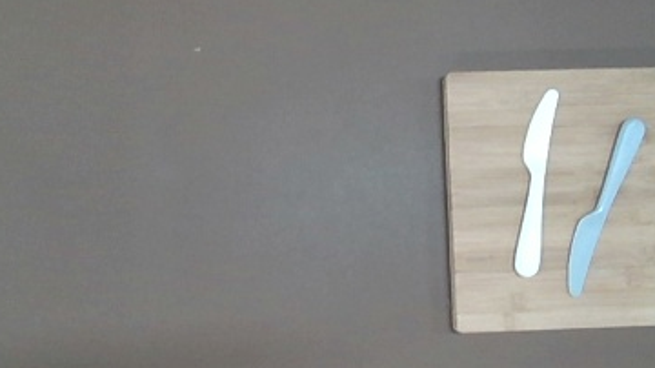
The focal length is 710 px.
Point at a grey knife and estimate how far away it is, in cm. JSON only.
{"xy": [588, 230], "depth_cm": 64.1}
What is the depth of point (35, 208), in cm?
64.3
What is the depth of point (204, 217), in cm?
64.7
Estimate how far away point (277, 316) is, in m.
0.645
